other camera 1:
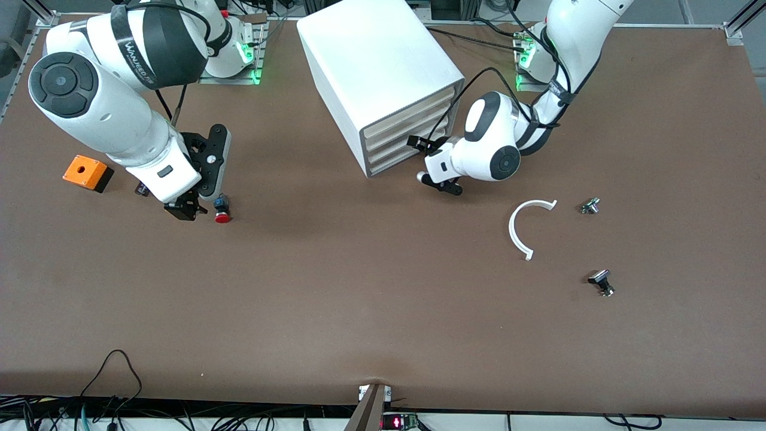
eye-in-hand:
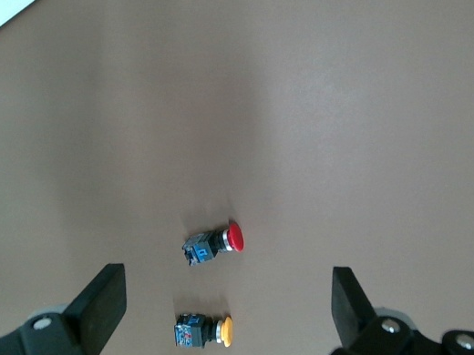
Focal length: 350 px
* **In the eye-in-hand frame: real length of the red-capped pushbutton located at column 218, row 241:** 8.3 centimetres.
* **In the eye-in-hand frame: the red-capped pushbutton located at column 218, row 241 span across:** 3.5 centimetres.
